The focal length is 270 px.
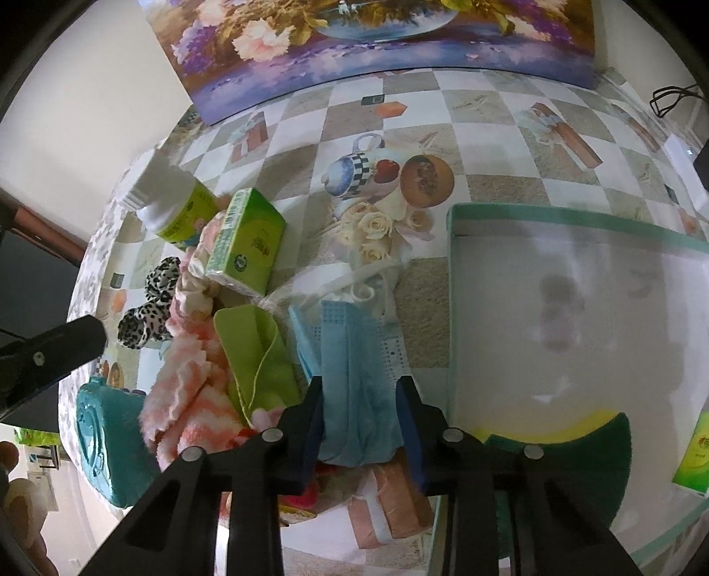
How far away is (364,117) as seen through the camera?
216 millimetres

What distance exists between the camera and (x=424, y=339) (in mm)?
150

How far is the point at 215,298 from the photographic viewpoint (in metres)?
0.196

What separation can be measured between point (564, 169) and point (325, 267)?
20.7cm

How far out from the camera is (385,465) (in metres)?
0.136

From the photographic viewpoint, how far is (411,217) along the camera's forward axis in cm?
17.3

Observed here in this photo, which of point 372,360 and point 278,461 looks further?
point 372,360

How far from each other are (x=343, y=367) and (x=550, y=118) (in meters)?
0.291

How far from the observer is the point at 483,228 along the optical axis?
144mm

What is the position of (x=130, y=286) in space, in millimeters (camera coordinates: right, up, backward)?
(-282, 31, -246)

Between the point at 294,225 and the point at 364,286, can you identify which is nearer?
the point at 364,286

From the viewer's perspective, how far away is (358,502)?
133 millimetres

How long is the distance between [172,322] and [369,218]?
16.4 centimetres

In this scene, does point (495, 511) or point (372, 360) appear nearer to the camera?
point (495, 511)

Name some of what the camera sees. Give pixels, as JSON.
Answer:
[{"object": "green packet", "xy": [694, 456]}, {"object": "green-and-yellow sponge", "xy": [572, 436]}]

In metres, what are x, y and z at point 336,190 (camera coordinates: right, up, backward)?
(-0.018, 0.095, -0.197)

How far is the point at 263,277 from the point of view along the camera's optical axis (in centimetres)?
18.0

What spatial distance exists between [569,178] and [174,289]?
333 millimetres
